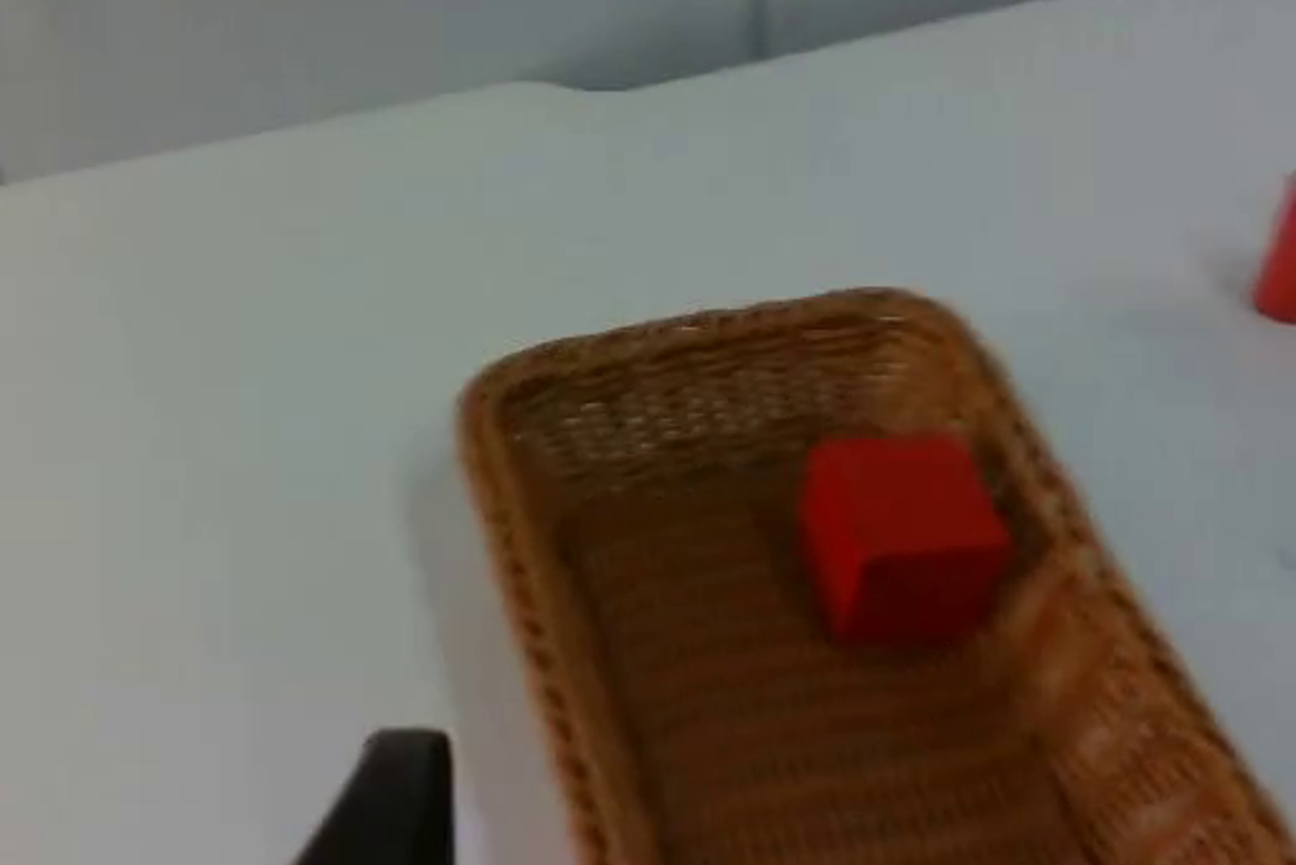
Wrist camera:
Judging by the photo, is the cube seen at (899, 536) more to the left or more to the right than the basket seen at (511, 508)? right
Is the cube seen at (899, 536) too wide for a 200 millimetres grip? no
